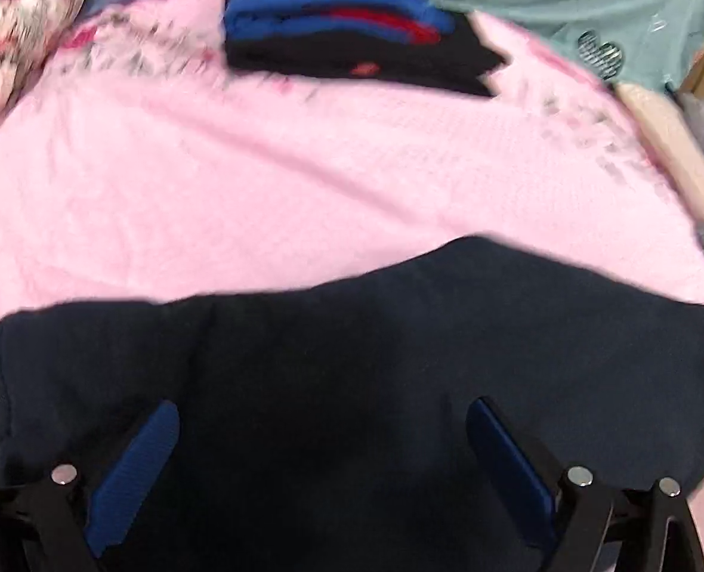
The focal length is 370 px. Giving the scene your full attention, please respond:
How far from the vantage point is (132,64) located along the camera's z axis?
9.89 inches

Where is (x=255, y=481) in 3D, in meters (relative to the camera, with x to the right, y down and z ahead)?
(-0.030, 0.062, 0.102)

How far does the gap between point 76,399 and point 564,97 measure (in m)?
0.647

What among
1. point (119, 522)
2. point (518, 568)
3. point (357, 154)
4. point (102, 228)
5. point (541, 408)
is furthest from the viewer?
point (357, 154)

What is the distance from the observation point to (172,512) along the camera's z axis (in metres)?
0.088

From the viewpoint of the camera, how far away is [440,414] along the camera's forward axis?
0.129 meters

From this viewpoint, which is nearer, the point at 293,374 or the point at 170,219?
the point at 293,374

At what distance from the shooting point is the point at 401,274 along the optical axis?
0.157 m

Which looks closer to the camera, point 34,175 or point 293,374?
point 293,374

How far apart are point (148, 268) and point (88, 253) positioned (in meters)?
0.038

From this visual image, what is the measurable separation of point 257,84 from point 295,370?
0.243 m

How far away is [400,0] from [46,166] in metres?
0.352

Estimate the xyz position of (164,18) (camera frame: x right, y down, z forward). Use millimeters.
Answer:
(-212, -322, 307)

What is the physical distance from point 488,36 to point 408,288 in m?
0.524

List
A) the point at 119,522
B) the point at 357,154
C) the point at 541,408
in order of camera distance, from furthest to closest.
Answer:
1. the point at 357,154
2. the point at 541,408
3. the point at 119,522

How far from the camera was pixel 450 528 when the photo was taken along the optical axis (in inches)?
4.19

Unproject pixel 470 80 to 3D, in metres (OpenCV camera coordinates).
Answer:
(0.130, -0.218, 0.334)

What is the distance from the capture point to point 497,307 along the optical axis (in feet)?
0.528

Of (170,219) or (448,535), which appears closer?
(448,535)

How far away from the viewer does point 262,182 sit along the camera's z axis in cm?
20.2

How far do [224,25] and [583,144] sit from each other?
429 mm

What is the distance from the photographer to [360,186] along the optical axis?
21.7 cm

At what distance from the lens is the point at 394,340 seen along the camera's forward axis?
0.458 feet
